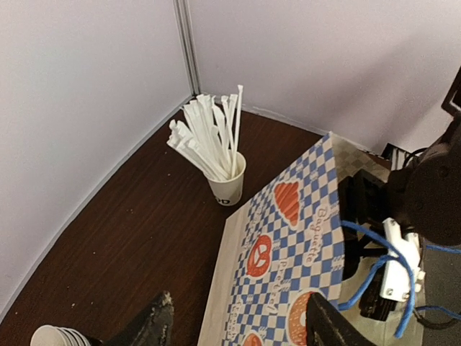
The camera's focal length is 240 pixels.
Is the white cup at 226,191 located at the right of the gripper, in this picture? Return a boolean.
False
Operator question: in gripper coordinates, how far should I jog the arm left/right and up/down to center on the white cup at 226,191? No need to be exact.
3 cm to the left and 14 cm down.
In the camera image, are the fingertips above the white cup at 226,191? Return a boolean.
False.
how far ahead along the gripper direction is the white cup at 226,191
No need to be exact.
38 cm.
